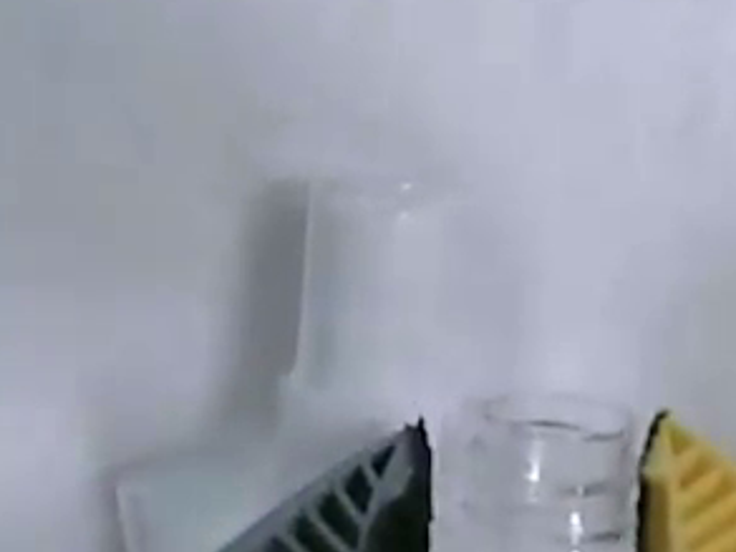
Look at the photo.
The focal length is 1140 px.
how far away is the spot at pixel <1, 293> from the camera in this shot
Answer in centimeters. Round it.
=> 15 centimeters.
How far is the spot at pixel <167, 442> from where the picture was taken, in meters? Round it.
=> 0.15 meters.
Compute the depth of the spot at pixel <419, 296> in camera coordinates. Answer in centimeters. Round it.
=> 15 centimeters.
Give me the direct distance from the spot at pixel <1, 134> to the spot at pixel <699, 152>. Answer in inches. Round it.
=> 3 inches.
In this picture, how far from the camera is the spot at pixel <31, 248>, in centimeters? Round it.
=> 15 centimeters.
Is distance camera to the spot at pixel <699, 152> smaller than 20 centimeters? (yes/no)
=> Yes.
